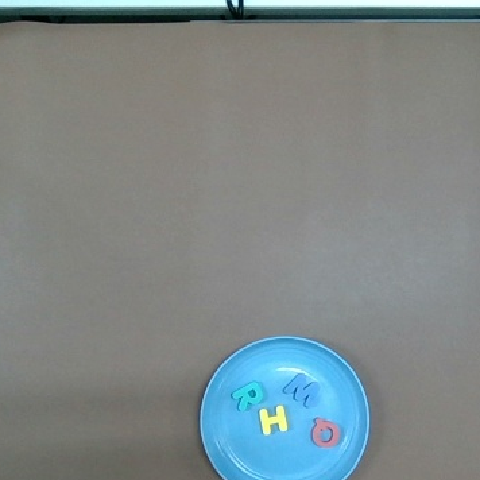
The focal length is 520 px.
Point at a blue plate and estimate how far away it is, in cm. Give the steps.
Location: (268, 468)
Opposite edges: (200, 420), (370, 420)
Size in pixels = 370 − 200 = 170 px
Real size ≈ 20.0 cm
Distance = focal length × real size ÷ size in pixels = 520 × 20.0 ÷ 170 = 61.2 cm
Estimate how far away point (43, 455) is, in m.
0.629
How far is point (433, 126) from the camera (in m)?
0.637
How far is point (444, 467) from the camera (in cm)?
63.8
